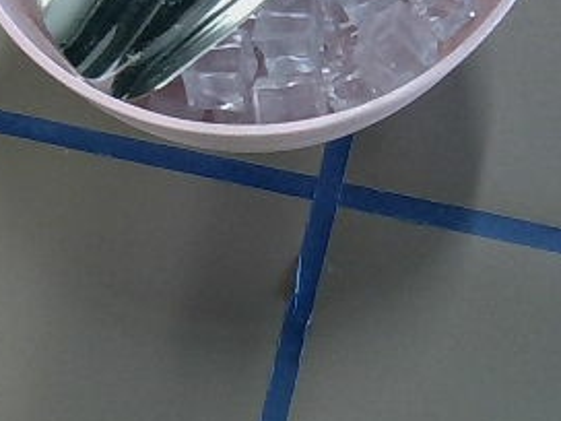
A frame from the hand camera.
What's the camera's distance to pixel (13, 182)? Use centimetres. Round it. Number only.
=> 39
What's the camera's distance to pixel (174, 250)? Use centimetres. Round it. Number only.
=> 39
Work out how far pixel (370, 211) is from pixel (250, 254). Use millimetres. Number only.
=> 51
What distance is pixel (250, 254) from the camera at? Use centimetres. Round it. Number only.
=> 38
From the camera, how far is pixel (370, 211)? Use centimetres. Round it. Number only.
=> 39
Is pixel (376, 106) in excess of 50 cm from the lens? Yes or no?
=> No.
